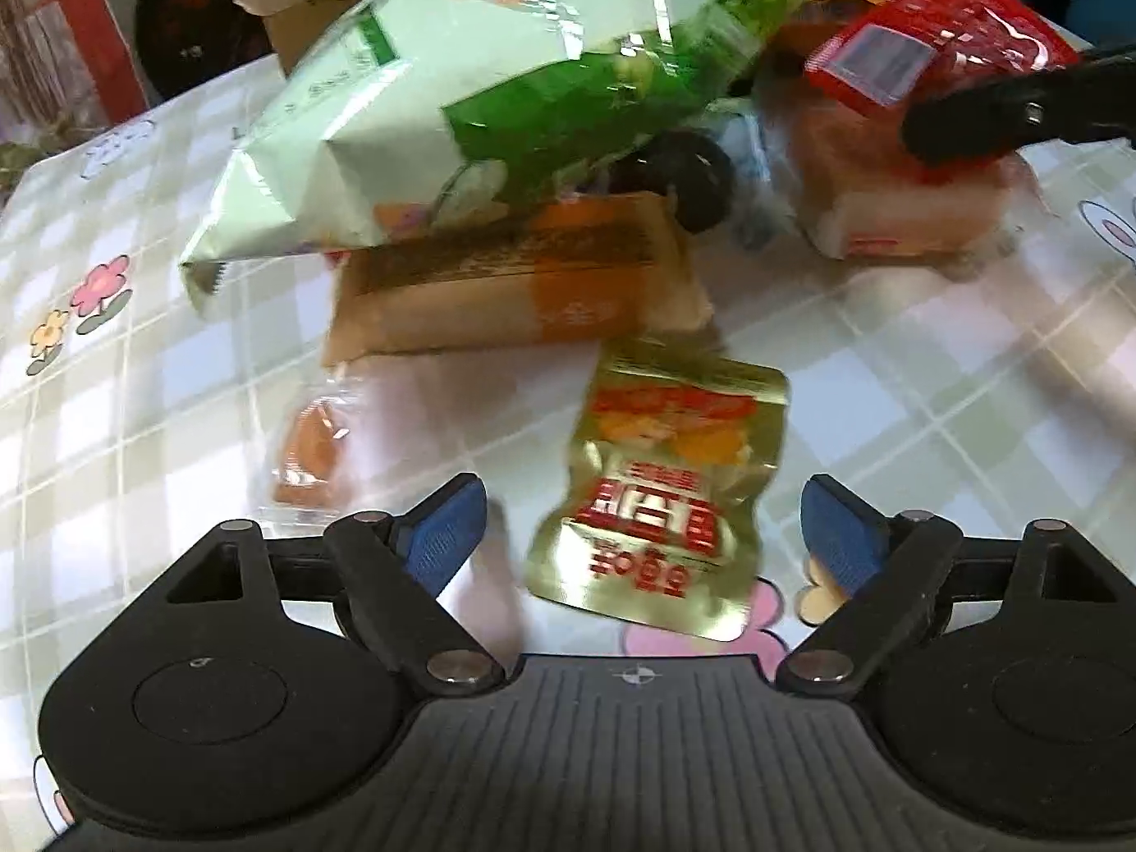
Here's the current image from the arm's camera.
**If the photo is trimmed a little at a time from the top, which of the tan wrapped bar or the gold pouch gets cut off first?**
The tan wrapped bar.

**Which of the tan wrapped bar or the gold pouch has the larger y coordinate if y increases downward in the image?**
The gold pouch.

